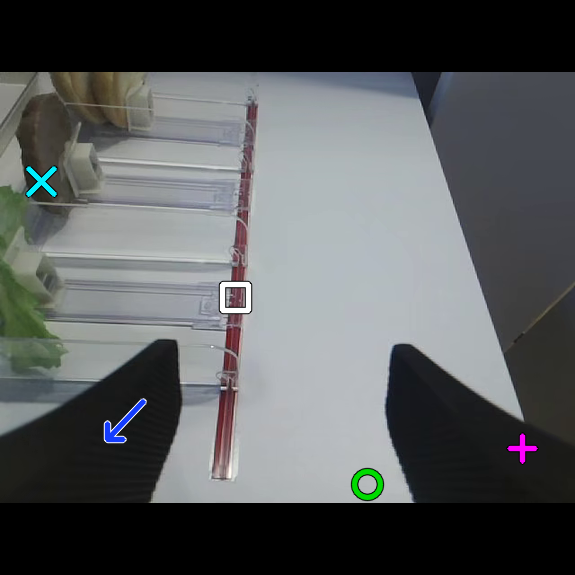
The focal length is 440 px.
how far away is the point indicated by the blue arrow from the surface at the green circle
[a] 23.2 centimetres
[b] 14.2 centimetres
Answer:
[a] 23.2 centimetres
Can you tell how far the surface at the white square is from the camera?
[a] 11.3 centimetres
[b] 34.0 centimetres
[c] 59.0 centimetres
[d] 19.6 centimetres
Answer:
[b] 34.0 centimetres
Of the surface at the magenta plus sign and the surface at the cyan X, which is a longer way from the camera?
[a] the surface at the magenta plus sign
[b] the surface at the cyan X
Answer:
[b] the surface at the cyan X
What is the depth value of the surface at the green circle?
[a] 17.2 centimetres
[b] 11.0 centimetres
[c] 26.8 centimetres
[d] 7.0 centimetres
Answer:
[c] 26.8 centimetres
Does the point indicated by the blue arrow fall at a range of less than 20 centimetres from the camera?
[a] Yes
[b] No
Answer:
[a] Yes
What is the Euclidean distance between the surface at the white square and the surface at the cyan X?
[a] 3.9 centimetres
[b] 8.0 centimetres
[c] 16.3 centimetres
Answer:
[c] 16.3 centimetres
